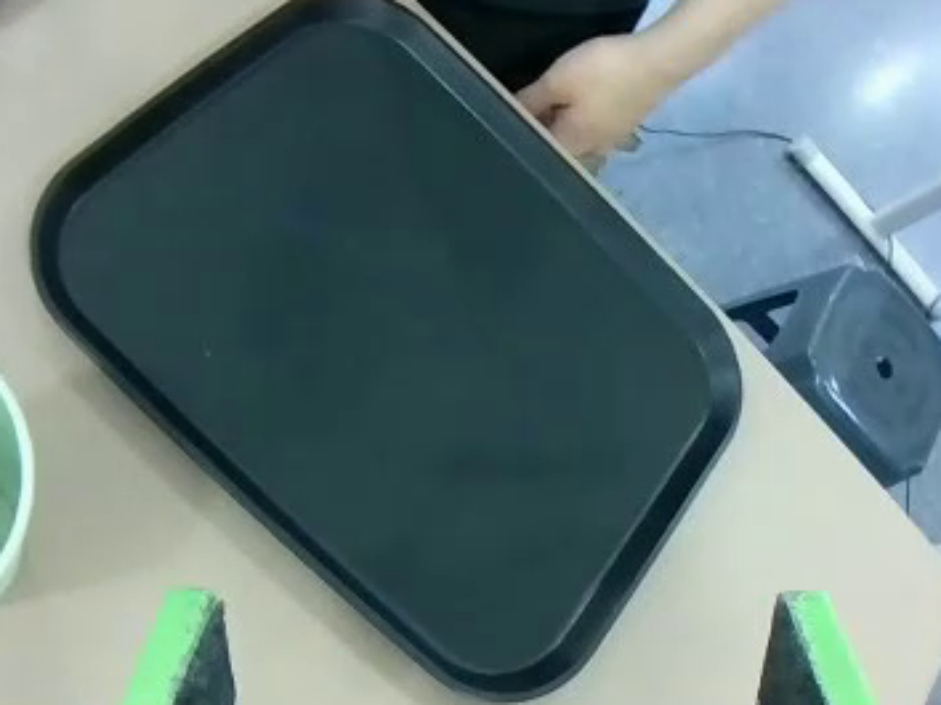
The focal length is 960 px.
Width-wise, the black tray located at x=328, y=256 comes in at 13.5 inches.
